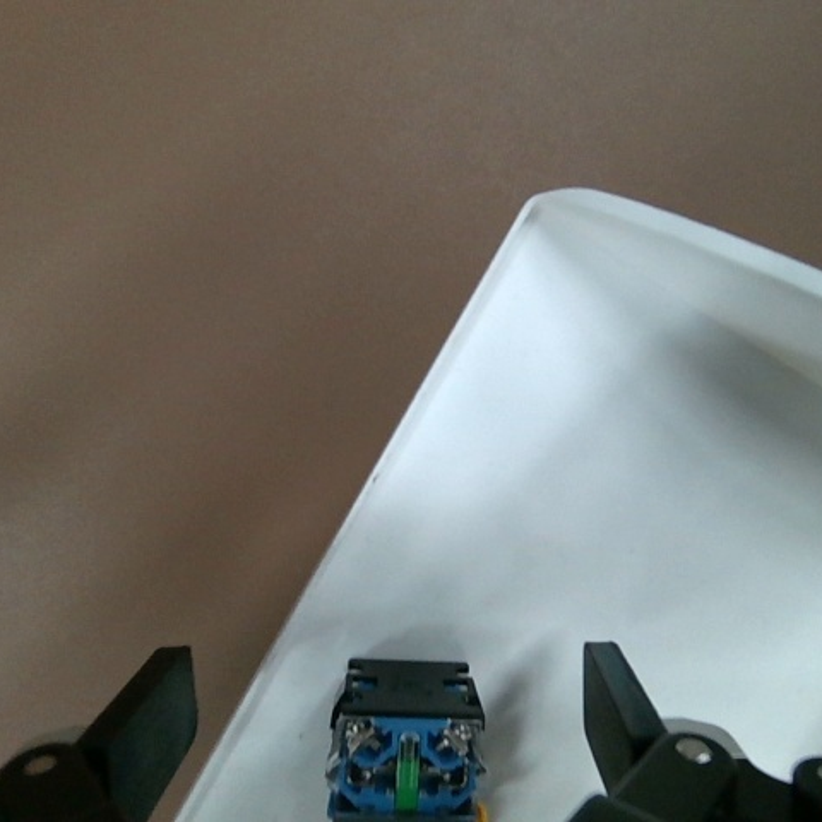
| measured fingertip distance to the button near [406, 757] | 25 mm |
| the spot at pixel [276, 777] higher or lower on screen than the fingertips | lower |
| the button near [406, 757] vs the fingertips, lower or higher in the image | lower |
